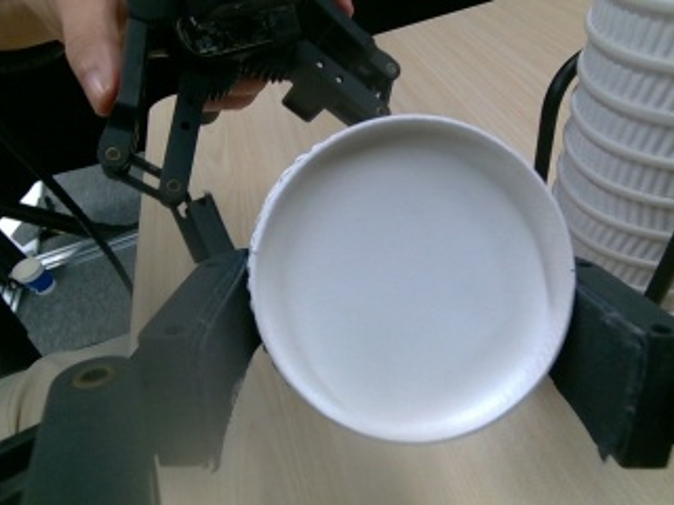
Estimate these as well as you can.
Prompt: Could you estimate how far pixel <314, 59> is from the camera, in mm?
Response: Approximately 185 millimeters.

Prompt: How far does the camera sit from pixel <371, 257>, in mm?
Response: Approximately 82 millimeters.

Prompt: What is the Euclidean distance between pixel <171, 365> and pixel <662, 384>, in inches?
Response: Approximately 3 inches.

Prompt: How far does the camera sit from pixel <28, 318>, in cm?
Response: Approximately 134 centimeters.

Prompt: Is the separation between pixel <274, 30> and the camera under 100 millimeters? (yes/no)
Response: No.

